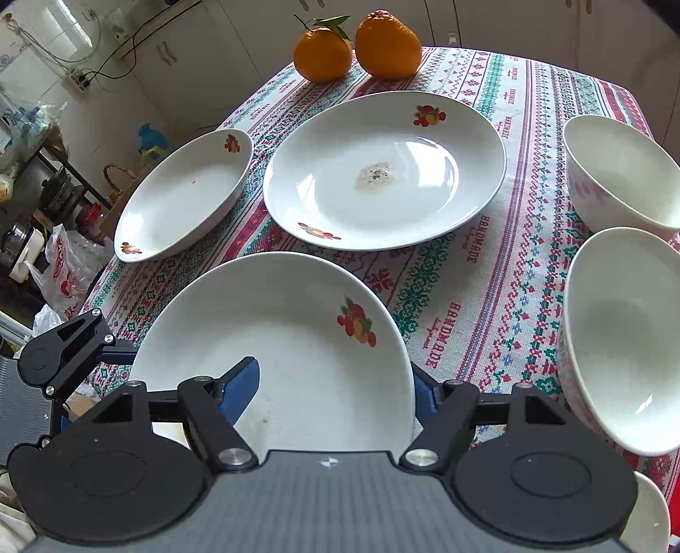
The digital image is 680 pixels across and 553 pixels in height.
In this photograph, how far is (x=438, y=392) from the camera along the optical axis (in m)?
0.102

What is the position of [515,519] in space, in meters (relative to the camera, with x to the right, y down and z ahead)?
(0.031, 0.037, 0.035)

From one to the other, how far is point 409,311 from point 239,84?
4.823ft

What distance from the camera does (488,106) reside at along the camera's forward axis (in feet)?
0.832

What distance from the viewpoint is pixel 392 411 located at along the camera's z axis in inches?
4.80

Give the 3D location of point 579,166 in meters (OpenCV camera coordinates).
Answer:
(0.143, -0.072, 0.129)

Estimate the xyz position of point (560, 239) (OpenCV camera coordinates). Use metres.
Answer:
(0.153, -0.035, 0.167)

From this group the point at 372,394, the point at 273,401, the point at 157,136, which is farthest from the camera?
the point at 157,136

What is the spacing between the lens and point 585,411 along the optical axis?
91 mm

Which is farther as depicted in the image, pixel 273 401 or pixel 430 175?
pixel 430 175

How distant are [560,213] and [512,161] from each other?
6.3 centimetres

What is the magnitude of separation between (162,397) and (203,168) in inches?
12.72

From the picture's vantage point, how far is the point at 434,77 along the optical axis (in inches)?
11.98

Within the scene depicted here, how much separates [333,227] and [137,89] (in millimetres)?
1916

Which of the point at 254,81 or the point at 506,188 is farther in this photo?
the point at 254,81

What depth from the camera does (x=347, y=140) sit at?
26.6 cm

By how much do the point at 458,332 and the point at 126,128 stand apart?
1959 millimetres

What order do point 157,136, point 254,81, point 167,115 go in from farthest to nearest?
point 167,115, point 157,136, point 254,81

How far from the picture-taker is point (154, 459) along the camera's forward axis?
0.165 feet

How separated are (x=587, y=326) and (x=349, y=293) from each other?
13.3 centimetres

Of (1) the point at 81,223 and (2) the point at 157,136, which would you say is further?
(2) the point at 157,136

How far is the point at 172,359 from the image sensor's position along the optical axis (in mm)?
176

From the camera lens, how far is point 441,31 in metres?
0.678
